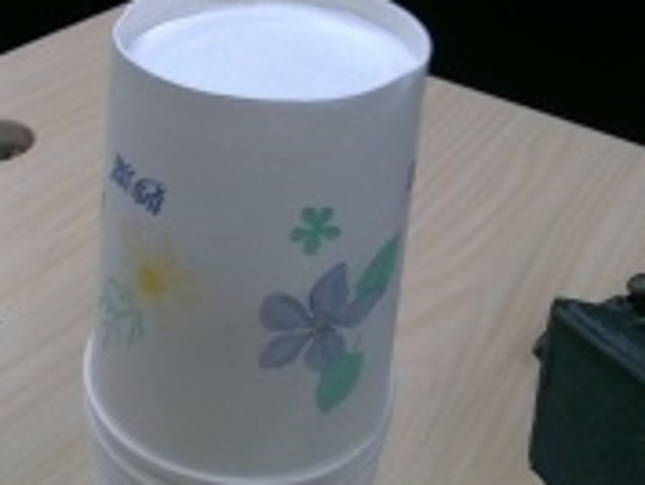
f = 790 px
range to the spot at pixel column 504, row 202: 45 centimeters
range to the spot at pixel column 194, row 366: 14 centimeters
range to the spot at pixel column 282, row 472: 16 centimeters
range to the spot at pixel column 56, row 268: 36 centimeters
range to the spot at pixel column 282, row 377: 15 centimeters
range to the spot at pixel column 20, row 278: 35 centimeters
